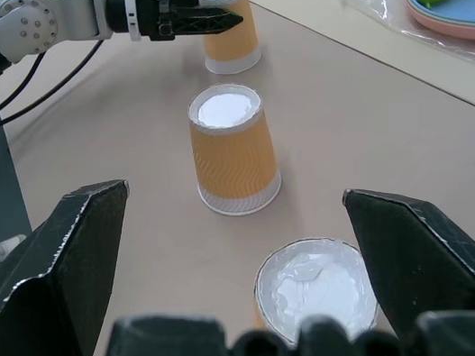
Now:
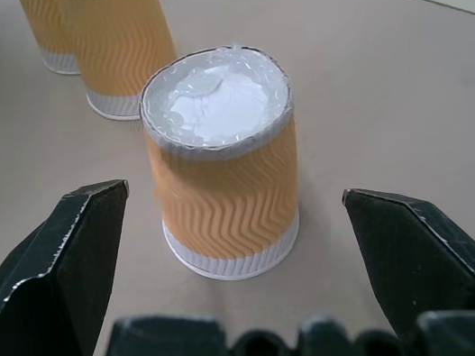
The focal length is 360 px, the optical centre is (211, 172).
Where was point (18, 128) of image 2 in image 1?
[145, 213]
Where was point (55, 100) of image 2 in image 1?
[176, 190]
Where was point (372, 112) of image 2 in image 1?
hidden
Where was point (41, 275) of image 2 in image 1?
on the gripper
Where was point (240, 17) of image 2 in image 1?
[347, 127]
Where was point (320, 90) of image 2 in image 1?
hidden
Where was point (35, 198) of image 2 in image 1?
[153, 285]
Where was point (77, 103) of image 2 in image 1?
[193, 197]
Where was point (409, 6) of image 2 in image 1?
out of view
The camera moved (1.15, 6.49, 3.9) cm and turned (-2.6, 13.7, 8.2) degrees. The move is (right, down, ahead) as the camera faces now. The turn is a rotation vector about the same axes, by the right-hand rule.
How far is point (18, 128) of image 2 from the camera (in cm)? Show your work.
Same point in image 1: (145, 213)
Lens distortion: small
With the camera's turn undone = (145, 213) rotated by (2.6, -13.7, -8.2) degrees = (57, 215)
Disparity in y = 215 - 128 = 87 px
Pixels from centre = 215 - 172 = 43 px
Depth = (focal length · move down - pixels from centre · move ahead) / disparity = (360 · 6.49 - 43 · 3.9) / 87 = (2336.4 - 167.7) / 87 = 2168.7 / 87 = 24.9 cm
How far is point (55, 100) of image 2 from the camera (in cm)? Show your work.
Same point in image 1: (176, 190)
Lens distortion: small
With the camera's turn undone = (176, 190) rotated by (2.6, -13.7, -8.2) degrees = (88, 186)
Disparity in y = 186 - 100 = 86 px
Pixels from centre = 186 - 172 = 14 px
Depth = (focal length · move down - pixels from centre · move ahead) / disparity = (360 · 6.49 - 14 · 3.9) / 86 = (2336.4 - 54.6) / 86 = 2281.8 / 86 = 26.5 cm
